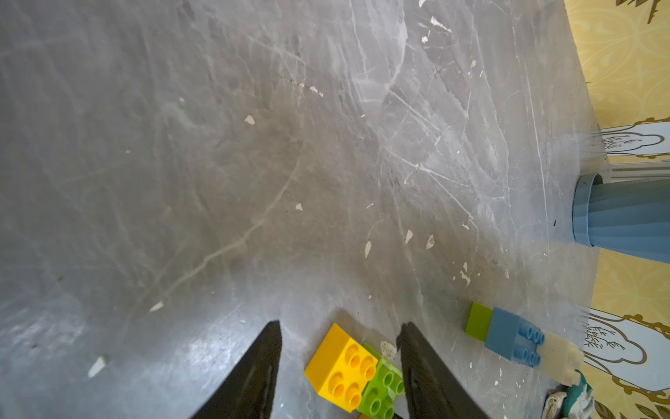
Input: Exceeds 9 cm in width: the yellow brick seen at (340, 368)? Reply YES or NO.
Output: NO.
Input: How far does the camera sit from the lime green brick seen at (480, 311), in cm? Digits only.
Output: 24.0
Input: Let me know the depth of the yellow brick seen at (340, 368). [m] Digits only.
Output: 0.134
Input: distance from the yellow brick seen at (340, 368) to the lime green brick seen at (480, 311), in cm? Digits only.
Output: 18.0
